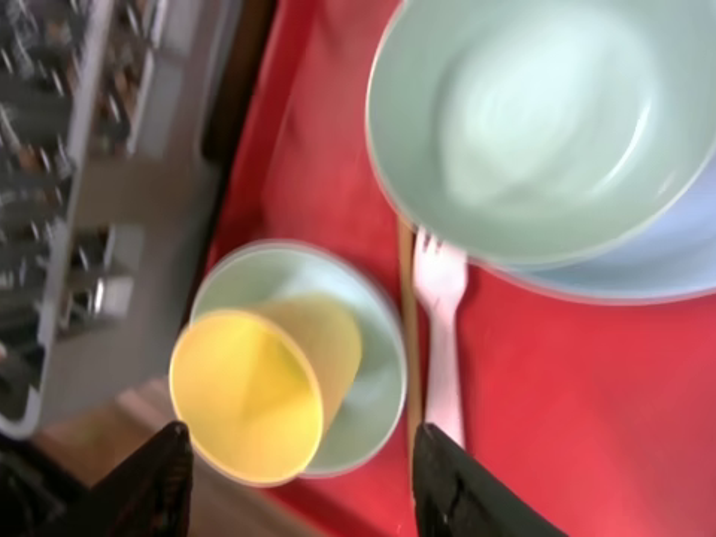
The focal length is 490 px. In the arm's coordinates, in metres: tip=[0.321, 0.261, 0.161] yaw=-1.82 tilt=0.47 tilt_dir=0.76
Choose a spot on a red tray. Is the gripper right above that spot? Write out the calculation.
Red tray: pixel (622, 402)
Where the gripper would land: (430, 282)
Gap right in the image ≈ 0.089 m
Gap up in the image ≈ -0.050 m
Image right, in the arm's axes = (cos(yaw), sin(yaw)) = (cos(-1.82), sin(-1.82)) = (-0.247, -0.969)
Image up, in the arm's axes = (-sin(yaw), cos(yaw)) = (0.969, -0.247)
Move = gap right × image right + gap up × image up = 0.089 × (-0.247, -0.969) + (-0.050) × (0.969, -0.247) = (-0.070, -0.074) m
New position = tip + move = (0.321, 0.261) + (-0.070, -0.074) = (0.251, 0.187) m
Length of the move = √((-0.070)² + (-0.074)²) = 0.102 m
Lined up (within 0.02 m)? 0.102 ≥ 0.02, so no
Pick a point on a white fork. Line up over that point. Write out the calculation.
White fork: pixel (440, 266)
Where the gripper would land: (430, 282)
Gap right in the image ≈ 0.005 m
Gap up in the image ≈ 0.009 m
Image right, in the arm's axes = (cos(yaw), sin(yaw)) = (cos(-1.82), sin(-1.82)) = (-0.247, -0.969)
Image up, in the arm's axes = (-sin(yaw), cos(yaw)) = (0.969, -0.247)
Move = gap right × image right + gap up × image up = 0.005 × (-0.247, -0.969) + 0.009 × (0.969, -0.247) = (0.007, -0.007) m
New position = tip + move = (0.321, 0.261) + (0.007, -0.007) = (0.328, 0.254) m
Length of the move = √(0.007² + (-0.007)²) = 0.010 m
Lined up before the move (within 0.02 m)? 0.010 < 0.02, so yes
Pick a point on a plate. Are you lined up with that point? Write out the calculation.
Plate: pixel (278, 269)
Where the gripper would land: (430, 282)
Gap right in the image ≈ -0.072 m
Gap up in the image ≈ 0.006 m
Image right, in the arm's axes = (cos(yaw), sin(yaw)) = (cos(-1.82), sin(-1.82)) = (-0.247, -0.969)
Image up, in the arm's axes = (-sin(yaw), cos(yaw)) = (0.969, -0.247)
Move = gap right × image right + gap up × image up = -0.072 × (-0.247, -0.969) + 0.006 × (0.969, -0.247) = (0.024, 0.068) m
New position = tip + move = (0.321, 0.261) + (0.024, 0.068) = (0.345, 0.329) m
Length of the move = √(0.024² + 0.068²) = 0.072 m
Lined up (within 0.02 m)? 0.072 ≥ 0.02, so no
